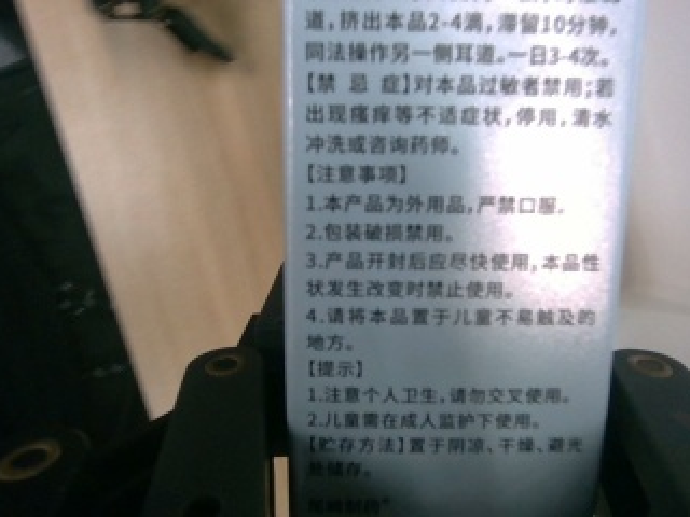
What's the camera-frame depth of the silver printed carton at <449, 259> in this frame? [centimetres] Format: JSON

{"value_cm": 6.4}

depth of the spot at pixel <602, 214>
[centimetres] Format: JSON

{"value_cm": 6.2}

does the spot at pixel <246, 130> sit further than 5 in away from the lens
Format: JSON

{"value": true}

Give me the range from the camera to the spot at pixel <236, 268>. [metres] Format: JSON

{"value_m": 0.299}

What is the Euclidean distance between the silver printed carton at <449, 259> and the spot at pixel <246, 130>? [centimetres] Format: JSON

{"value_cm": 25.4}

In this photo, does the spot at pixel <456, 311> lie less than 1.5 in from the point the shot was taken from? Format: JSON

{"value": false}

